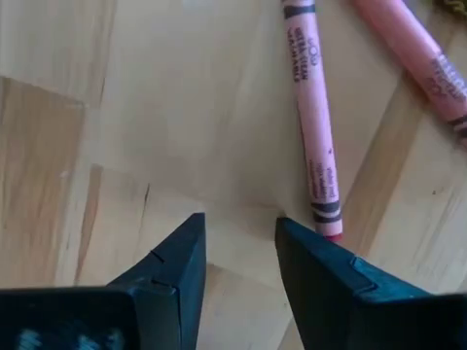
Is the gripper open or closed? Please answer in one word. Open
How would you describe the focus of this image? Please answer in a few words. Soft and somewhat blurry.
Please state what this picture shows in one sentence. The picture shows two pink crayons on a light wooden surface, with the dark fingers of a gripper in the foreground and part of another object at the top right corner.
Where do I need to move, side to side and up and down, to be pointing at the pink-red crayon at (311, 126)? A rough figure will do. 16 mm to the right and 37 mm up should do it.
